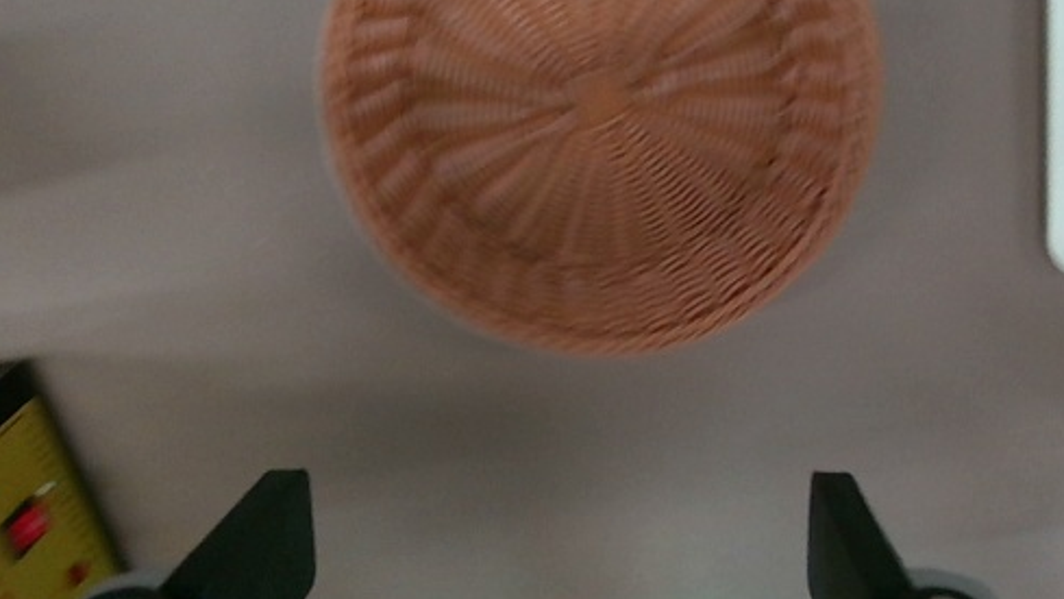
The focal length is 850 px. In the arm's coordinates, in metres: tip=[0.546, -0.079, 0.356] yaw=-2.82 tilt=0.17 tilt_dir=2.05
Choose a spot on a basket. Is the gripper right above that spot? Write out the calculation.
Basket: at (603, 70)
Spot straight below the gripper: (588, 111)
Error right in the picture ≈ 0.010 m
Error up in the picture ≈ 0.024 m
Picture right, in the arm's axes = (cos(yaw), sin(yaw)) = (cos(-2.82), sin(-2.82)) = (-0.949, -0.316)
Picture up, in the arm's axes = (-sin(yaw), cos(yaw)) = (0.316, -0.949)
Move = error right * picture right + error up * picture up = 0.010 * (-0.949, -0.316) + 0.024 * (0.316, -0.949) = (-0.002, -0.026) m
Target = tip + move = (0.546, -0.079) + (-0.002, -0.026) = (0.544, -0.105) m
Distance to move = sqrt((-0.002)^2 + (-0.026)^2) = 0.026 m
Lined up (within 0.02 m)? 0.026 >= 0.02, so no
